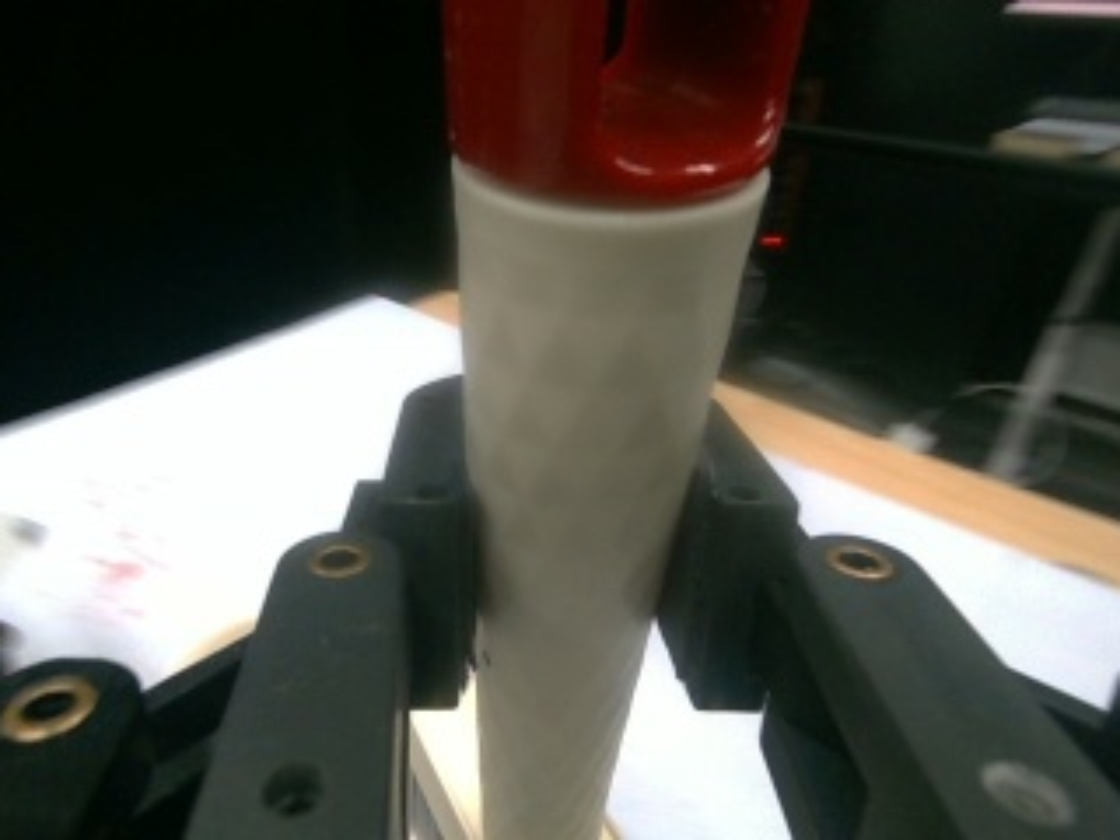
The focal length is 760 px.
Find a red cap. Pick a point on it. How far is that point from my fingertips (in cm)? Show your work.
Where the fingertips would meet: pixel (552, 463), depth ≈ 11.2 cm
Red cap: pixel (645, 127), depth ≈ 5.5 cm
Ahead = object depth − fingertip depth = 5.5 − 11.2 = -5.7 cm
Right of the fingertips ≈ 0.2 cm
Down from the fingertips ≈ -2.8 cm
Straight-line distance = √(ahead² + right² + down²) = √((-5.7)² + 0.2² + (-2.8)²) = 6.4 cm
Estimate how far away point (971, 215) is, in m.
1.499
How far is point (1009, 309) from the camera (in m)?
1.486
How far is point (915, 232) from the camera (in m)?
1.622
